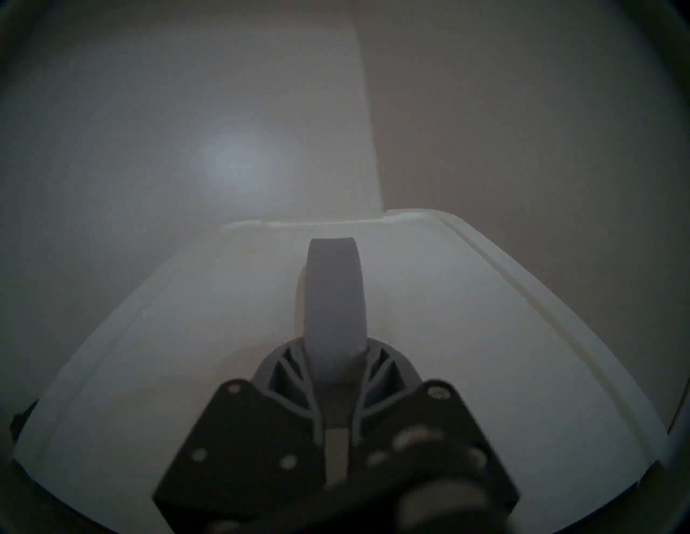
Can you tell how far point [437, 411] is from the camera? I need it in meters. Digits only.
0.067
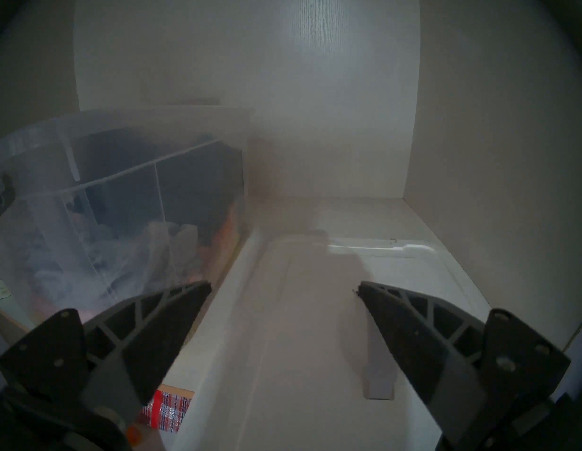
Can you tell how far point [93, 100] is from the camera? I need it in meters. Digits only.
0.559
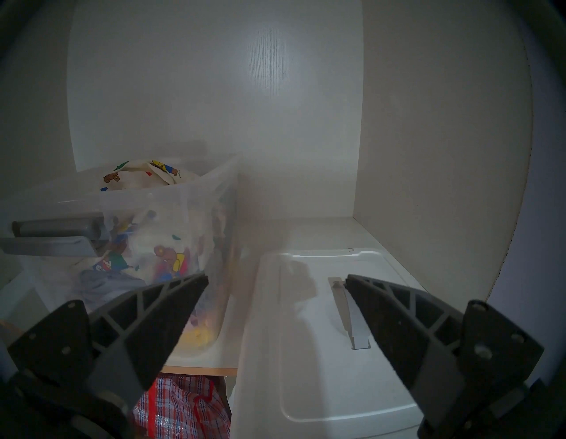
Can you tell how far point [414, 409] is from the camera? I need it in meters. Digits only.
0.173
